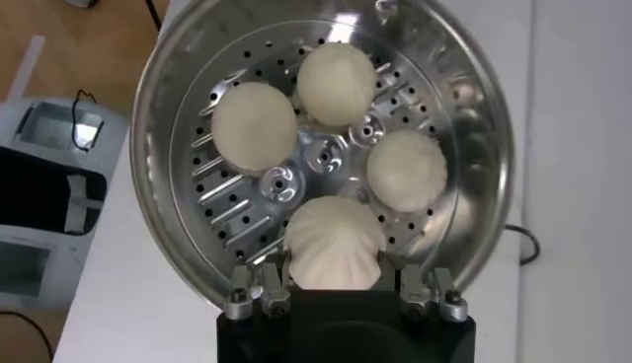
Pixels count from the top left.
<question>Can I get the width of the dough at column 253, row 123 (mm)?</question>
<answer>roughly 72 millimeters</answer>
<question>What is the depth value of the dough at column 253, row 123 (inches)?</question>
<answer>roughly 10.6 inches</answer>
